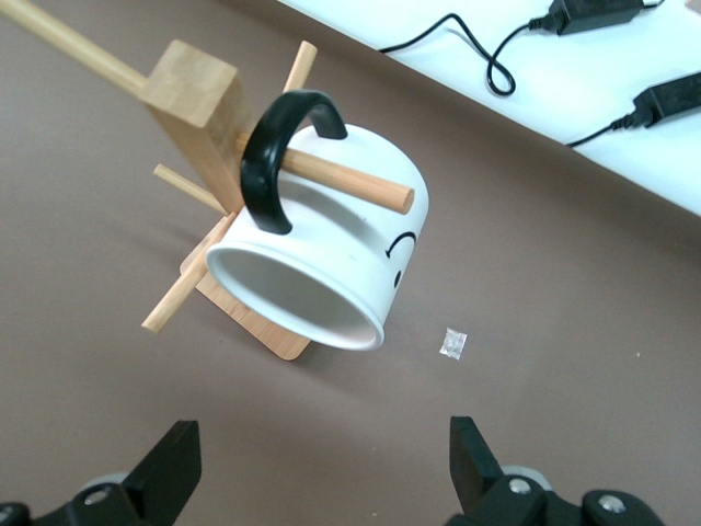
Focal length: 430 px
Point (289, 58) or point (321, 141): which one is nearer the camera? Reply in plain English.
Between point (321, 141) and point (289, 58), the nearer to the camera turns out to be point (321, 141).

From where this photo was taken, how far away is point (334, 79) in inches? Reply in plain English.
Point (334, 79) has a depth from the camera of 20.3 inches.

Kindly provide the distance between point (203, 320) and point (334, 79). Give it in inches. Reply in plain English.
Taking depth into account, point (203, 320) and point (334, 79) are 12.7 inches apart.

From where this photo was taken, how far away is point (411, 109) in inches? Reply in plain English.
From the lens, point (411, 109) is about 20.3 inches away.

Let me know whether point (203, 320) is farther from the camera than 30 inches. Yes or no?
No.

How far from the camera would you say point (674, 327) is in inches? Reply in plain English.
From the lens, point (674, 327) is about 19.3 inches away.

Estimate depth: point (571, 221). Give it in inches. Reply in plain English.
In camera coordinates, point (571, 221) has a depth of 19.9 inches.

